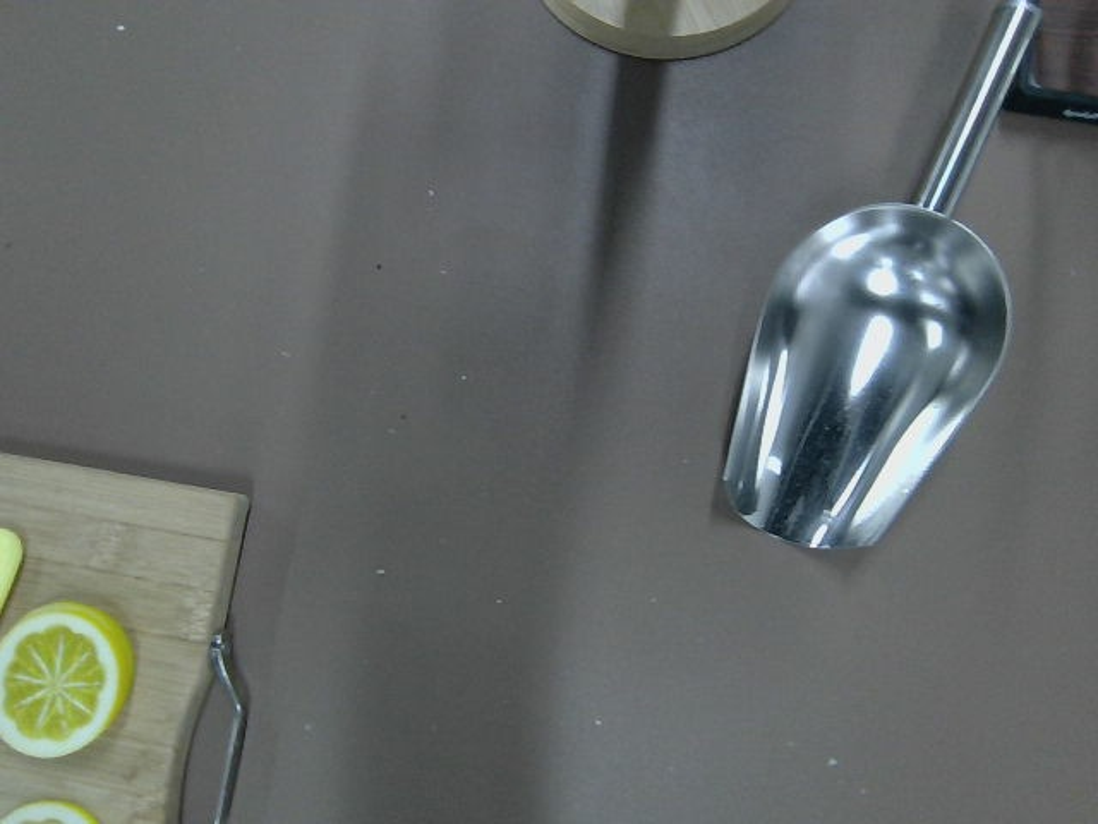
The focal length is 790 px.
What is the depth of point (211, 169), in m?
0.388
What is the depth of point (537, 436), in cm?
36.7
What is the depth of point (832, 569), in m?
0.355
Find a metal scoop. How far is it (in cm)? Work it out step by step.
Location: (868, 376)
Edges: (831, 222), (1005, 343)
Size in the image = √((1005 - 831)² + (343 - 222)²) = 212 px
True size ≈ 8.7 cm
Distance from the camera = focal length × true size / size in the image = 790 × 8.7 / 212 = 32.4 cm
